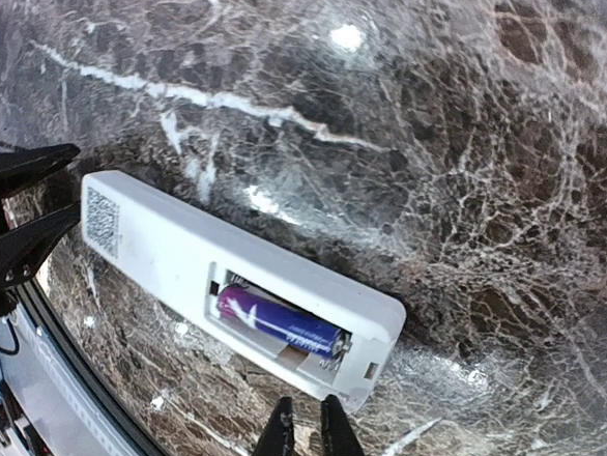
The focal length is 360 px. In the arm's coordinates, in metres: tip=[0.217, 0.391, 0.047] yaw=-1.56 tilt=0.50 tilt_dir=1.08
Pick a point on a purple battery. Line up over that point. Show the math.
Purple battery: at (312, 335)
Going straight down, the gripper lands at: (322, 390)
Error right in the image ≈ -0.002 m
Error up in the image ≈ 0.022 m
Image right, in the arm's axes = (cos(yaw), sin(yaw)) = (cos(-1.56), sin(-1.56)) = (0.011, -1.000)
Image up, in the arm's axes = (-sin(yaw), cos(yaw)) = (1.000, 0.011)
Move = error right × image right + error up × image up = -0.002 × (0.011, -1.000) + 0.022 × (1.000, 0.011) = (0.022, 0.002) m
Goal = tip + move = (0.217, 0.391) + (0.022, 0.002) = (0.239, 0.393) m
Distance to move = √(0.022² + 0.002²) = 0.022 m
Lined up to begin with (within 0.02 m)? 0.022 ≥ 0.02, so no
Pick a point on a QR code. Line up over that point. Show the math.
QR code: at (103, 210)
Going straight down, the gripper lands at: (322, 390)
Error right in the image ≈ -0.101 m
Error up in the image ≈ 0.051 m
Image right, in the arm's axes = (cos(yaw), sin(yaw)) = (cos(-1.56), sin(-1.56)) = (0.011, -1.000)
Image up, in the arm's axes = (-sin(yaw), cos(yaw)) = (1.000, 0.011)
Move = error right × image right + error up × image up = -0.101 × (0.011, -1.000) + 0.051 × (1.000, 0.011) = (0.050, 0.102) m
Goal = tip + move = (0.217, 0.391) + (0.050, 0.102) = (0.267, 0.493) m
Distance to move = √(0.050² + 0.102²) = 0.114 m
Lined up to begin with (within 0.02 m)? 0.114 ≥ 0.02, so no
